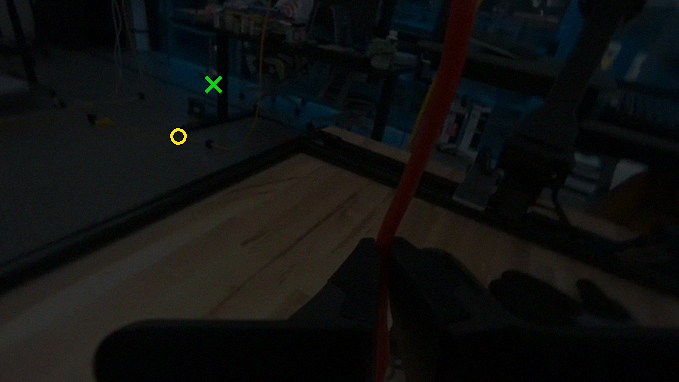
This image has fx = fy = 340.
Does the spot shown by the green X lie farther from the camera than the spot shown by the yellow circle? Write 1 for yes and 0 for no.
1
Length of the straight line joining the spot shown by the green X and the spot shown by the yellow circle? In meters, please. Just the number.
1.40
